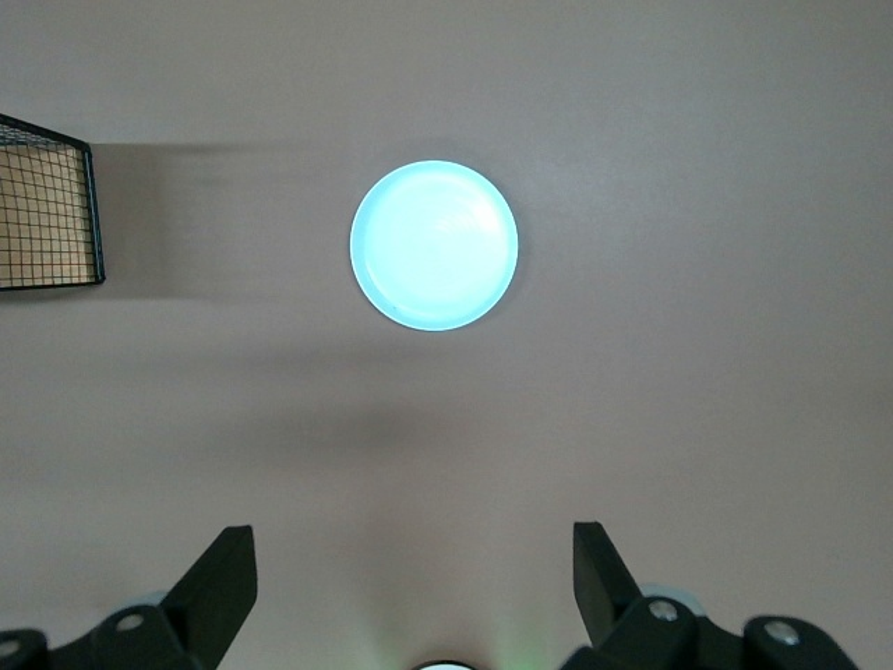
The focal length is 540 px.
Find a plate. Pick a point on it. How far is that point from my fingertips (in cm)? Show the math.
Where the fingertips would meet: pixel (414, 533), depth ≈ 16.4 cm
Plate: pixel (433, 233), depth ≈ 61.1 cm
Ahead = object depth - fingertip depth = 61.1 - 16.4 = 44.7 cm
Right of the fingertips ≈ -0.8 cm
Down from the fingertips ≈ -17.6 cm
Distance = sqrt(ahead^2 + right^2 + down^2) = sqrt(44.7^2 + (-0.8)^2 + (-17.6)^2) = 48.0 cm
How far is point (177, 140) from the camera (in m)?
0.600
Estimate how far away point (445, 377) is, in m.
0.637
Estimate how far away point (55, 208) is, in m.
0.589
